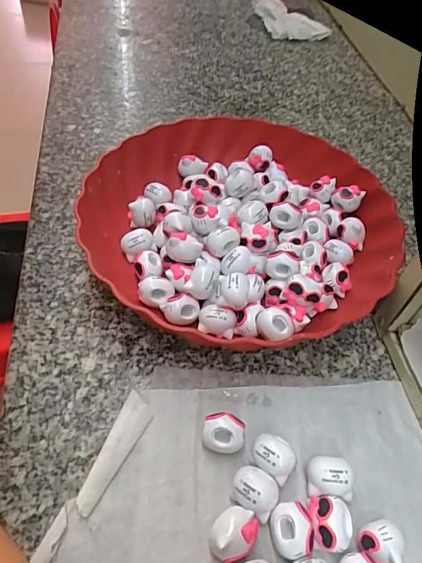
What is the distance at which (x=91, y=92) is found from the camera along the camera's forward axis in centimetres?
52.2

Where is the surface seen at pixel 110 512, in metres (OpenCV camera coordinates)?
(-0.054, 0.125, 0.229)

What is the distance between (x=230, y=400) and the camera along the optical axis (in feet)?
0.894

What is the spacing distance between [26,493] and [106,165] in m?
0.248

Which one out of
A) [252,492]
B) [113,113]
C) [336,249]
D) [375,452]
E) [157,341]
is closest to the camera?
[252,492]

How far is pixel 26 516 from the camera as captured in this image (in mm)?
226

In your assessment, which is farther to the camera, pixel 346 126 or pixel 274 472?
pixel 346 126

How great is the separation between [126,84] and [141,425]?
453mm

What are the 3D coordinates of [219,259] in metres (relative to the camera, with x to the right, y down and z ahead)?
(0.006, -0.016, 0.320)

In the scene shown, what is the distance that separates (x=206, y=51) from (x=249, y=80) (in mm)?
101

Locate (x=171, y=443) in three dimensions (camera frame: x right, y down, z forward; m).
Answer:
(-0.024, 0.097, 0.253)

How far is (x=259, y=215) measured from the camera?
0.334m

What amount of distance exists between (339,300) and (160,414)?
0.526 feet

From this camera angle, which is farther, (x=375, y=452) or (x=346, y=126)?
(x=346, y=126)

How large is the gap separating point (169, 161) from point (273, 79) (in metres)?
0.268

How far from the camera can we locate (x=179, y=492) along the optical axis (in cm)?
23.6

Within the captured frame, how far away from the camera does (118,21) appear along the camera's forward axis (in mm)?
662

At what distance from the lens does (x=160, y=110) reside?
1.673 feet

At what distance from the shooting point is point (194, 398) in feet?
0.890

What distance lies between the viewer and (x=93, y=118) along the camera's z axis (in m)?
0.486

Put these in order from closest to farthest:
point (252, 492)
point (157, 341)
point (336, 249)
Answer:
point (252, 492), point (157, 341), point (336, 249)

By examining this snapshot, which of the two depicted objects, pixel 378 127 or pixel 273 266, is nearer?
pixel 273 266
